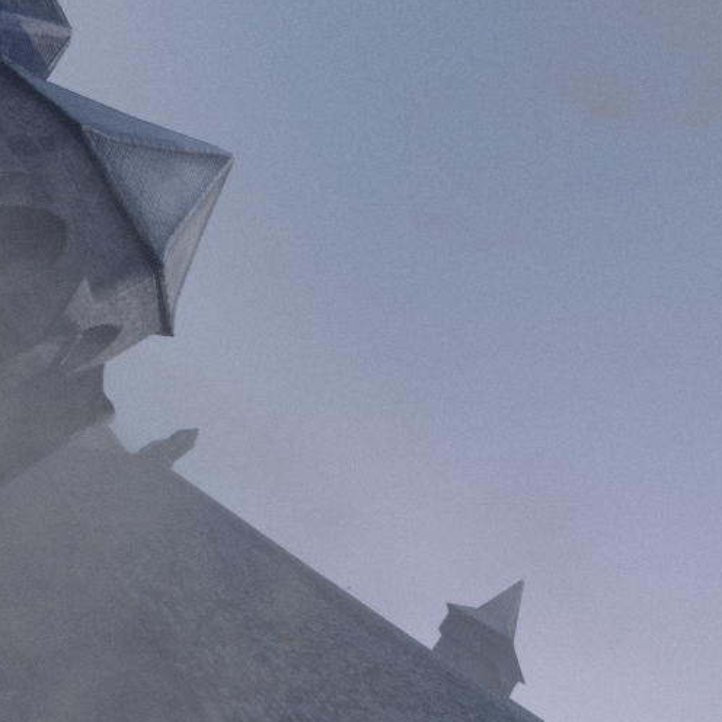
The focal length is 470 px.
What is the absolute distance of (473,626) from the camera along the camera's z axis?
2856 centimetres

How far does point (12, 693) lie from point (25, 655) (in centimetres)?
157

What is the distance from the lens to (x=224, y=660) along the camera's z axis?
13.1 metres

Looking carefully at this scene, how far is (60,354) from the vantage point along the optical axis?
8118 millimetres

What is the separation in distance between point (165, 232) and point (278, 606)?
14446 mm

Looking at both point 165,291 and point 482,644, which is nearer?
point 165,291

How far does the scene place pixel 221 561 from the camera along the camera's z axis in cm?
2071

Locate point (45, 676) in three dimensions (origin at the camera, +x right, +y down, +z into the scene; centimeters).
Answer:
(-953, 949, 1339)

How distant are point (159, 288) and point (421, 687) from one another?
46.8 feet

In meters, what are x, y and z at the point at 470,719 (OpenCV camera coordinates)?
(3.15, 10.48, 13.67)

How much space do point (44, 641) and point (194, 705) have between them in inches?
304

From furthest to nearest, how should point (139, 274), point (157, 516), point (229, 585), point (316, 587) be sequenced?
point (157, 516) → point (316, 587) → point (229, 585) → point (139, 274)

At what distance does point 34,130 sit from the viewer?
27.3ft

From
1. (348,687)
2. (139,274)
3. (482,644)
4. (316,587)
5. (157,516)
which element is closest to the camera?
(139,274)

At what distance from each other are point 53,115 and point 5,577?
1704 centimetres

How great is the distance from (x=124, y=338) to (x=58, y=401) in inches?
79.8

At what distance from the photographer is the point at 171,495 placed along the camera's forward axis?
94.1 feet

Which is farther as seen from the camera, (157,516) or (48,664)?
(157,516)

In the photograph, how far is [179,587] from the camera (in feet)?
55.3

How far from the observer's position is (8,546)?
20.5m

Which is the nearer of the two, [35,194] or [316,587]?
[35,194]

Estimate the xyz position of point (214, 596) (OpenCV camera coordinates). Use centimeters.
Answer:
(-552, 877, 1698)

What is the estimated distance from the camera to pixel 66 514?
21910mm
